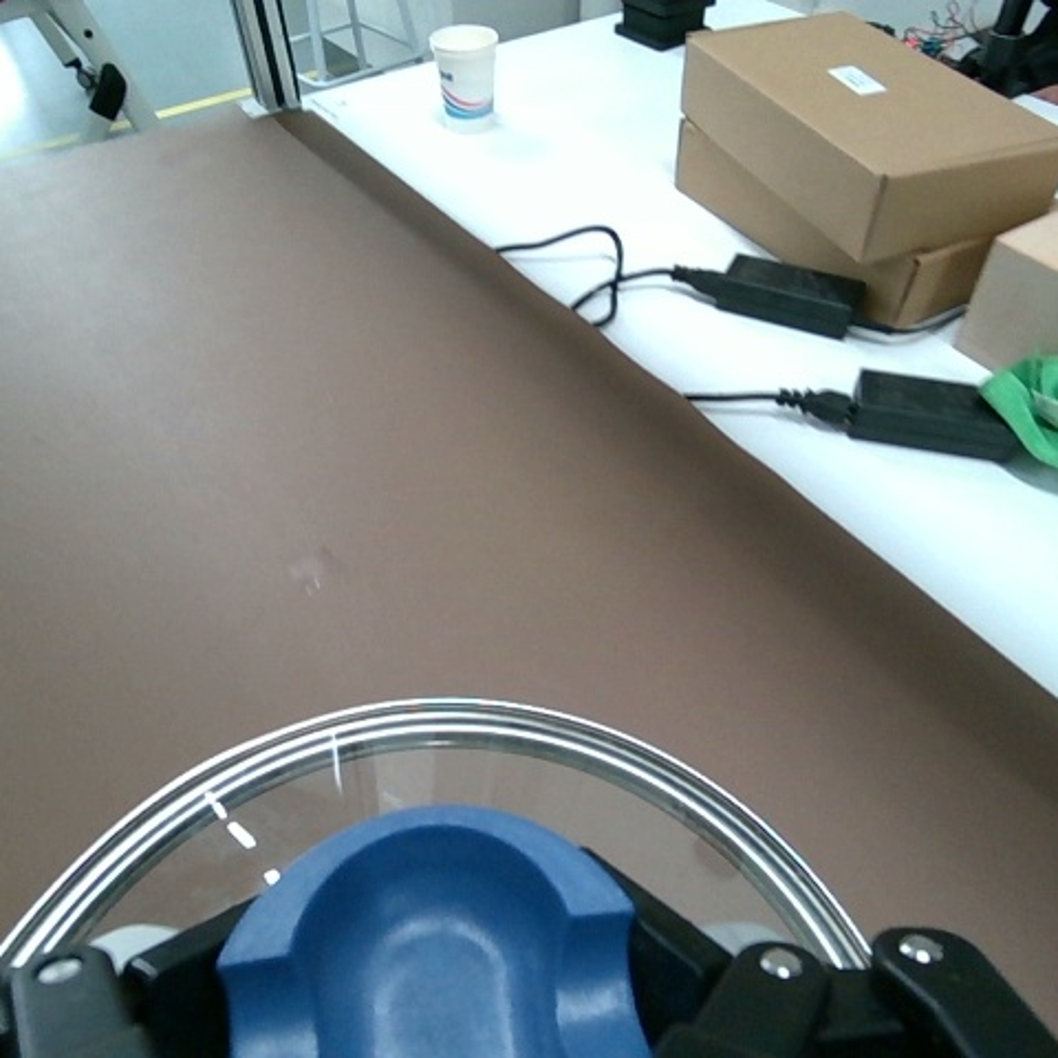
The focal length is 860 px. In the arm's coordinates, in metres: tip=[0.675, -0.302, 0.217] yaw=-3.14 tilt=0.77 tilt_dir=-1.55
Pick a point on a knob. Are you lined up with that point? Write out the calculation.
Knob: pixel (435, 937)
Spot straight below the gripper: (513, 1052)
Offset right in the image ≈ -0.001 m
Offset up in the image ≈ -0.023 m, ignoring height (the point only appears above the landing spot because of the viewpoint)
Image right, in the arm's axes = (cos(yaw), sin(yaw)) = (cos(-3.14), sin(-3.14)) = (-1.000, -0.002)
Image up, in the arm's axes = (-sin(yaw), cos(yaw)) = (0.002, -1.000)
Move = offset right · image right + offset up · image up = -0.001 · (-1.000, -0.002) + (-0.023) · (0.002, -1.000) = (0.001, 0.023) m
Goal = tip + move = (0.675, -0.302) + (0.001, 0.023) = (0.676, -0.279) m
Length of the move = √(0.001² + 0.023²) = 0.023 m
Lined up (within 0.02 m)? 0.023 ≥ 0.02, so no
